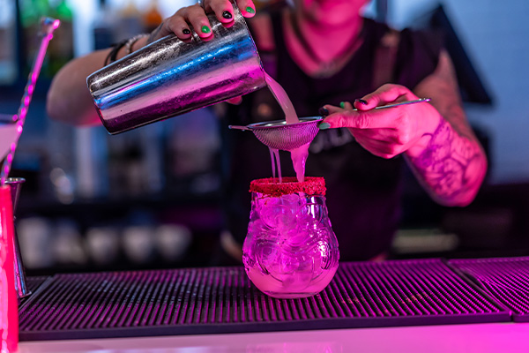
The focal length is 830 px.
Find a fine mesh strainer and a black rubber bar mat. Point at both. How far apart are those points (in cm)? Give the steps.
Fine mesh strainer: at (297, 130), depth: about 87.5 cm
Black rubber bar mat: at (249, 305), depth: about 83.7 cm
Difference in the image plane: about 18.6 cm
Depth difference = 87.5 - 83.7 = 3.8 cm
Straight-line distance = sqrt(difference in the image plane^2 + depth difference^2) = sqrt(18.6^2 + 3.8^2) = 19.0 cm
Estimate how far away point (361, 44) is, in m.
1.275
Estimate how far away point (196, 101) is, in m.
0.882
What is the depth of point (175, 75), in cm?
86.9
